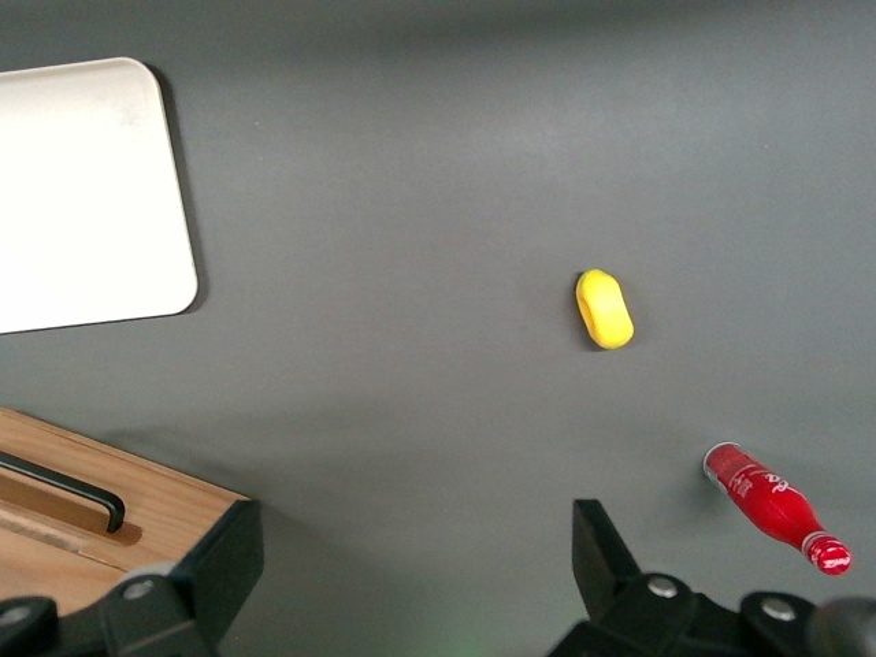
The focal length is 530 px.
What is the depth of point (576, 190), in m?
0.554
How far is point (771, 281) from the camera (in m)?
0.568
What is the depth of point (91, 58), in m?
0.536
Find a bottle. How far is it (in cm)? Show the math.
Position in the image: (780, 512)
Opposite edges: (761, 529), (796, 490)
Span in the image = √((796 - 761)² + (529 - 490)²) = 52 px
Real span ≈ 4.9 cm
Distance = focal length · real span / span in the image = 530 · 4.9 / 52 = 49.9 cm
